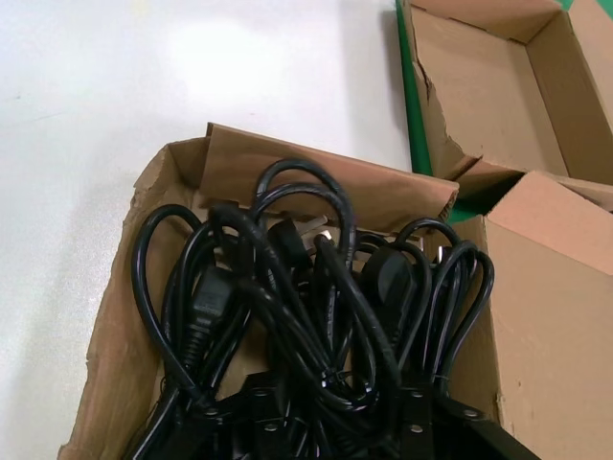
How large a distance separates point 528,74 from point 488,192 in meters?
0.225

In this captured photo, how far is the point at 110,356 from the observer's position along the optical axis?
17.6cm

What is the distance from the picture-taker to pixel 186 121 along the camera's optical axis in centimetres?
28.3

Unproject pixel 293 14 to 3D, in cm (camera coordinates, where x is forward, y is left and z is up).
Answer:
(36.2, 1.5, 21.1)

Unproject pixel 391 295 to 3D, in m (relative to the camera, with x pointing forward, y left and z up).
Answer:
(0.225, -0.050, -0.038)

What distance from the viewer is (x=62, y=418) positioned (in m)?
0.194

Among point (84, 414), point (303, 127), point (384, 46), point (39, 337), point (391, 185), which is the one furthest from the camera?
point (384, 46)

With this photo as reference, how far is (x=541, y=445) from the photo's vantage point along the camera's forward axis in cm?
22.5

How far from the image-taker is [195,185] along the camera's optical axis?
0.826 feet

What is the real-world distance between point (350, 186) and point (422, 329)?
10.1cm

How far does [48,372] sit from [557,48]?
55.1 centimetres

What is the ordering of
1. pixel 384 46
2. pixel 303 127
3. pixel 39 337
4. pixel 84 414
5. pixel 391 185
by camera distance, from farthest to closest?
pixel 384 46 > pixel 303 127 > pixel 391 185 > pixel 39 337 > pixel 84 414

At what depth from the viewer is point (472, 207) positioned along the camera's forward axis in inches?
12.83

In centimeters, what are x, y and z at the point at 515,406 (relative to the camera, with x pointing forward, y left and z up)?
(22.4, -12.5, -10.6)

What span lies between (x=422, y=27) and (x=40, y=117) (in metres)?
0.367

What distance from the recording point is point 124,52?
29.2 cm

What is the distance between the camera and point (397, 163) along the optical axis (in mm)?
328

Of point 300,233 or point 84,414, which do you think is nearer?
point 84,414

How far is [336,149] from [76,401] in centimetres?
24.6

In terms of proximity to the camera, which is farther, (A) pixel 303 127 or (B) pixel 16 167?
(A) pixel 303 127

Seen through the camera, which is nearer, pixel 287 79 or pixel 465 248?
pixel 465 248

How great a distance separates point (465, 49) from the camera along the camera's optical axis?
0.411m

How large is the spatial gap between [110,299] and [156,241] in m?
0.044
